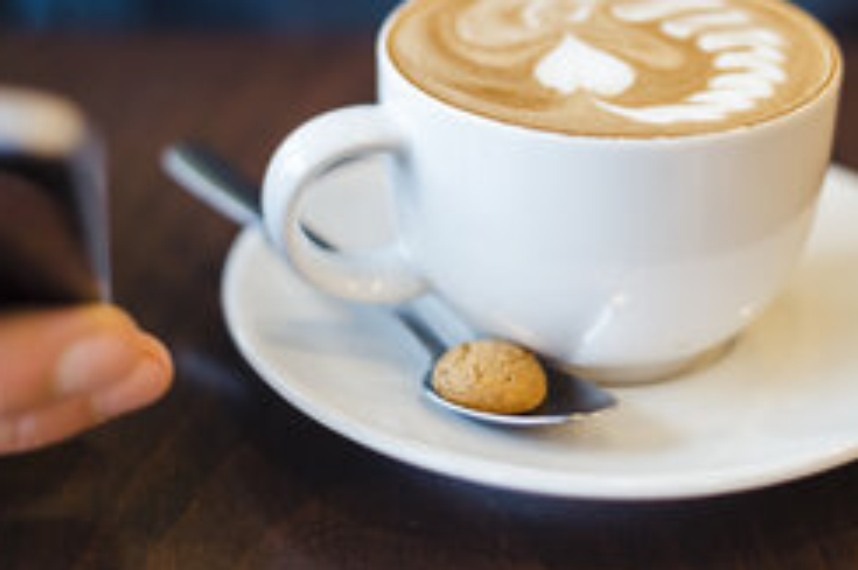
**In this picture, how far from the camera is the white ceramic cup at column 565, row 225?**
478 millimetres

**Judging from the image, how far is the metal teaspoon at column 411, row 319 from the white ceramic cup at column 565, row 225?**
61 millimetres

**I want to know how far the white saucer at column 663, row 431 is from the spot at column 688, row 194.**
49 millimetres

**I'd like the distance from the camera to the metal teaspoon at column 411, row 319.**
527 millimetres

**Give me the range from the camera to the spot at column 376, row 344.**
515 millimetres

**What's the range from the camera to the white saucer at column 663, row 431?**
485 millimetres

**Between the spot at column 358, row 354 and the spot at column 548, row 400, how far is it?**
45 millimetres

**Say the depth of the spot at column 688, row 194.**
475 millimetres

